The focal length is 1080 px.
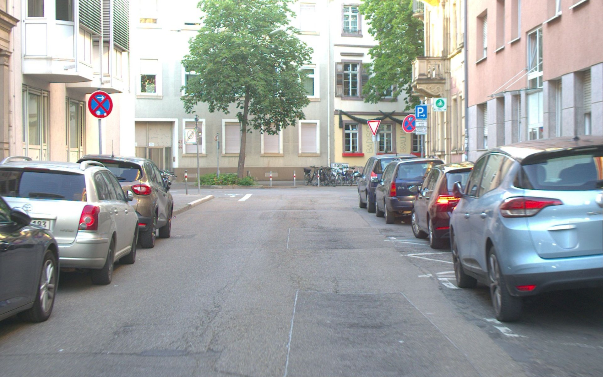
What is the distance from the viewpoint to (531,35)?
2805 cm

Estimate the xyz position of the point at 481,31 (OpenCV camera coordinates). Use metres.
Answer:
(5.87, -4.90, 34.61)

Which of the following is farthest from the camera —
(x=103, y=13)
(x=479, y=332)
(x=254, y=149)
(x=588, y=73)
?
(x=254, y=149)

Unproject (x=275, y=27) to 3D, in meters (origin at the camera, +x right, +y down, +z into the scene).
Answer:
(-1.33, -8.54, 58.81)

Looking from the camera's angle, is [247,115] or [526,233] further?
[247,115]

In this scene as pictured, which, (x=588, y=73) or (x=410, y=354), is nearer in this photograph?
(x=410, y=354)

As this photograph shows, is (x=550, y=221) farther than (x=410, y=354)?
Yes

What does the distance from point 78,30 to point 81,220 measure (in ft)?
43.1

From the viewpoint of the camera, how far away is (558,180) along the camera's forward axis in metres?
10.1

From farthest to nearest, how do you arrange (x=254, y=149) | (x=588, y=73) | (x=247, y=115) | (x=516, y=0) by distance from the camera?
(x=247, y=115) > (x=254, y=149) > (x=516, y=0) > (x=588, y=73)

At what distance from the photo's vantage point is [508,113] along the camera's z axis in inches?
1196

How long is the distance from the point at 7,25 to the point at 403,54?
44.5 m

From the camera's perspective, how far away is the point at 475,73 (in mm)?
36085

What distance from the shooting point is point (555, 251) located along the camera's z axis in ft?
30.6

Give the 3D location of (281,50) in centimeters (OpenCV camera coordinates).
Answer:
(-98, -733, 5929)

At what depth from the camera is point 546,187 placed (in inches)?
372

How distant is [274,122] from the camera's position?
206 ft

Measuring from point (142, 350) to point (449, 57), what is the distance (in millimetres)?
33408

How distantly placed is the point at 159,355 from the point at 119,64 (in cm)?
2172

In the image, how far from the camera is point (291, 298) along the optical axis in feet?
38.1

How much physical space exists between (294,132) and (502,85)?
37.0 m

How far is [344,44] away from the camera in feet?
225

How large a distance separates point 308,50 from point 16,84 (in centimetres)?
3874
